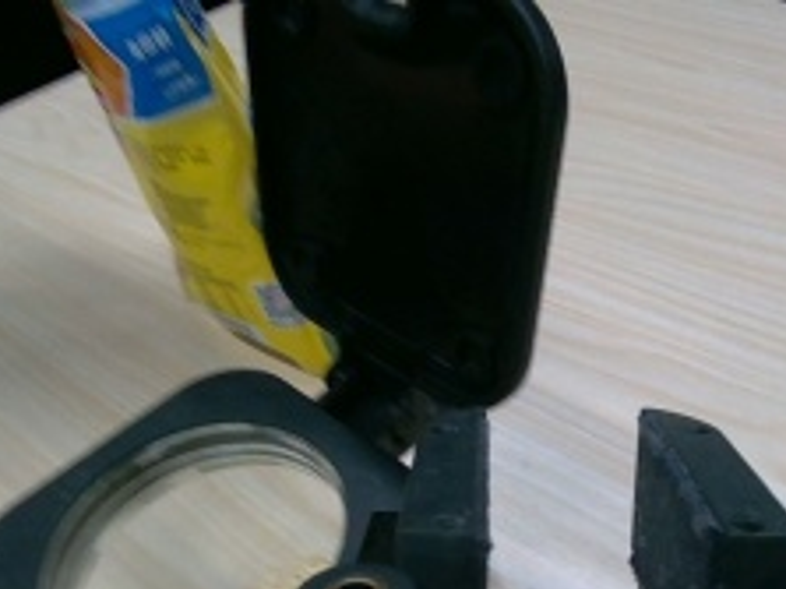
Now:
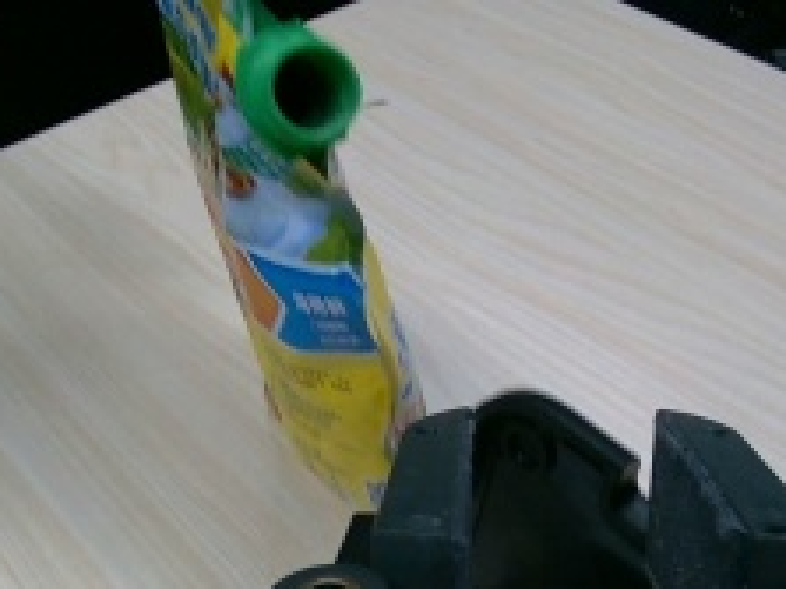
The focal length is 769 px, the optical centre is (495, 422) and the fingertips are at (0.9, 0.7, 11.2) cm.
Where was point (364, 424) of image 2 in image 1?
[231, 199]
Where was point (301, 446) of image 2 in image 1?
[193, 274]
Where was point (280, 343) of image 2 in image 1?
[137, 125]
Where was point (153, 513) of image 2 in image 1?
[73, 387]
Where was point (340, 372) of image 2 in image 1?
[194, 139]
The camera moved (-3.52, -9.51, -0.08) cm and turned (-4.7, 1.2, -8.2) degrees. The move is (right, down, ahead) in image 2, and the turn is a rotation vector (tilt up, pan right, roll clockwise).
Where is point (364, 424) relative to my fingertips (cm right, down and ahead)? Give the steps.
In image 1: (231, 199)
Lens distortion: small
With the camera's turn undone = (231, 199) rotated by (4.7, -1.2, 8.2) degrees = (245, 89)
Shift in y = 89 - 424 = -335 px
Pixels from centre = 89 - 422 = -333 px
Depth = (focal length * move down - pixels from centre * move ahead) / shift = (769 * (-9.51) - (-333) * (-0.08)) / (-335) = (-7313.19 - 26.64) / (-335) = -7339.83 / (-335) = 21.9 cm
Right of the camera = (x - centre x) * depth / focal length = (364 - 495) * 21.9 / 769 = -3.7 cm
Down from the camera = (y - centre y) * depth / focal length = (424 - 422) * 21.9 / 769 = 0.1 cm
Offset = (right, down, depth) - fingertips = (-3.7, 0.1, 21.9) - (0.9, 0.7, 11.2) = (-4.6, -0.6, 10.7) cm
Would closing now pinch that exact spot? no
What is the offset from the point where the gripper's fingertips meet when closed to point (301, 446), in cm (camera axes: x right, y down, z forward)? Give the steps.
In image 1: (193, 274)
Lens distortion: small
With the camera's turn undone = (193, 274) rotated by (4.7, -1.2, 8.2) degrees = (197, 162)
Shift in y = 162 - 446 = -284 px
Pixels from centre = 162 - 422 = -260 px
Depth = (focal length * move down - pixels from centre * move ahead) / shift = (769 * (-9.51) - (-260) * (-0.08)) / (-284) = (-7313.19 - 20.8) / (-284) = -7333.99 / (-284) = 25.8 cm
Right of the camera = (x - centre x) * depth / focal length = (301 - 495) * 25.8 / 769 = -6.5 cm
Down from the camera = (y - centre y) * depth / focal length = (446 - 422) * 25.8 / 769 = 0.8 cm
Offset = (right, down, depth) - fingertips = (-6.5, 0.8, 25.8) - (0.9, 0.7, 11.2) = (-7.4, 0.1, 14.6) cm
Would closing now pinch that exact spot? no
